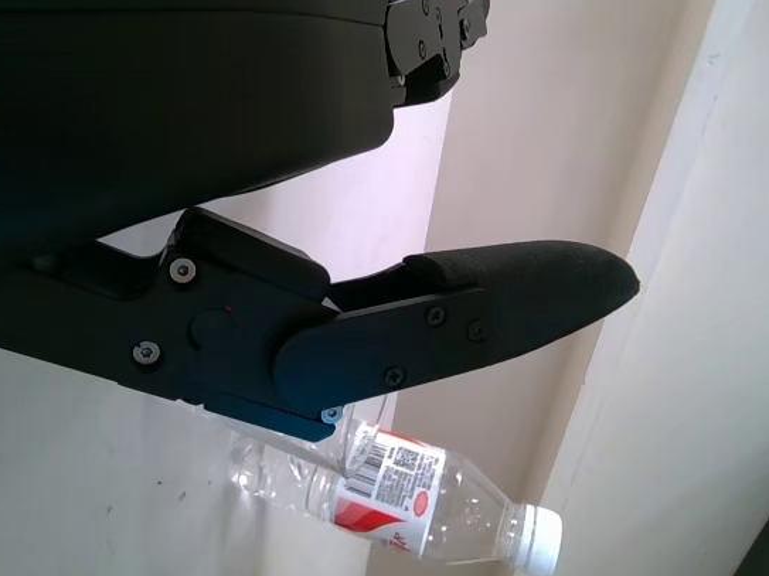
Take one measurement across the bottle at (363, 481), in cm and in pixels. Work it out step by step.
Physical size ≈ 14.5 cm
Opposite edges: (239, 440), (558, 546)
Size in pixels = √((558 − 239)² + (546 − 440)²) = 336 px
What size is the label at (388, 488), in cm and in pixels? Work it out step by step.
Physical size ≈ 4.4 cm
Opposite edges: (374, 539), (402, 438)
Size in pixels = √((402 − 374)² + (539 − 438)²) = 105 px
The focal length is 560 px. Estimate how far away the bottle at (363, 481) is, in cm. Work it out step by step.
Distance = focal length × physical size ÷ size in pixels = 560 × 14.5 ÷ 336 = 24.2 cm
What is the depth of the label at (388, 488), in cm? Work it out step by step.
Distance = focal length × physical size ÷ size in pixels = 560 × 4.4 ÷ 105 = 23.5 cm
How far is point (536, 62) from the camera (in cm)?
50.1
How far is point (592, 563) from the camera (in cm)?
71.3
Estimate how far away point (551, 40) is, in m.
0.49
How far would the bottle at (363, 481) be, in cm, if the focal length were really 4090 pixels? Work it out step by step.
Distance = focal length × physical size ÷ size in pixels = 4090 × 14.5 ÷ 336 = 176.5 cm
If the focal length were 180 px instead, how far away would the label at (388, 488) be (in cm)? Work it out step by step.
Distance = focal length × physical size ÷ size in pixels = 180 × 4.4 ÷ 105 = 7.5 cm
